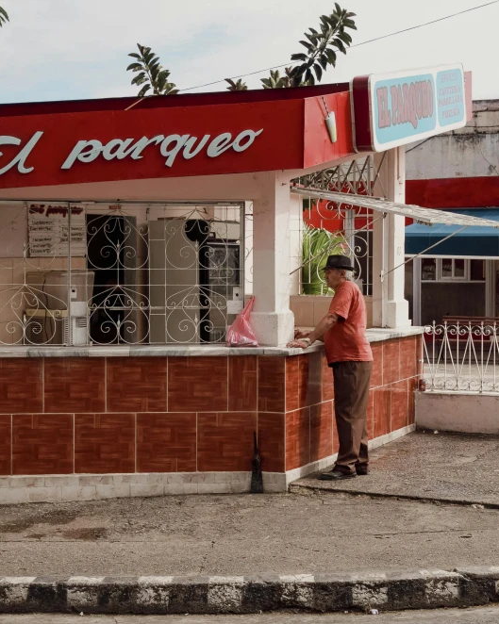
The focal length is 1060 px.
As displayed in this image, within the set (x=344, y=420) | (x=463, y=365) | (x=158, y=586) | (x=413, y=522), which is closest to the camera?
(x=158, y=586)

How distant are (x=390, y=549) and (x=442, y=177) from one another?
13547 millimetres

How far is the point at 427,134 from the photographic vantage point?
10.6m

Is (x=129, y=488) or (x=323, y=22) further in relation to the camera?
(x=323, y=22)

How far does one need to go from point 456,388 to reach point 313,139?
12.8 ft

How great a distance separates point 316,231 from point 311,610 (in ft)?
25.2

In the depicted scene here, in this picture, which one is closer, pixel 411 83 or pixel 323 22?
pixel 411 83

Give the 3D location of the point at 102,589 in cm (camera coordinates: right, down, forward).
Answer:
(-81, 153, 585)

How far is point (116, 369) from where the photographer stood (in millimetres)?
8165

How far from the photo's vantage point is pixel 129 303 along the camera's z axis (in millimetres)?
8786

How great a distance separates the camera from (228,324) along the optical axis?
8.72 metres

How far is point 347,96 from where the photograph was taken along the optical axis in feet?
28.8

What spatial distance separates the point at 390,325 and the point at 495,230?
6.77 m

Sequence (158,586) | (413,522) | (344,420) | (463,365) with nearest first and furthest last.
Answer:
(158,586) < (413,522) < (344,420) < (463,365)

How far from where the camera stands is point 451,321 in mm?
18314

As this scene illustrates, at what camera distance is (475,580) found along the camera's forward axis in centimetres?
591

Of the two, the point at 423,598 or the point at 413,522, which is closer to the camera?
the point at 423,598

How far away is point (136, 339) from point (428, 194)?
11.4 m

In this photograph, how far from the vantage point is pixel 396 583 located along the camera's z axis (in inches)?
230

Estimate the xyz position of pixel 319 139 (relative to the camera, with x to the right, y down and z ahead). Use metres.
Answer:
(0.53, -1.32, 8.16)

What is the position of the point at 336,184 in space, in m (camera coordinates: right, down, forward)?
(0.96, -1.41, 11.78)

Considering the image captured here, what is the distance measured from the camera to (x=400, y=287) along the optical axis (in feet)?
36.3

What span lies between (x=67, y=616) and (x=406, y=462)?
4291 millimetres
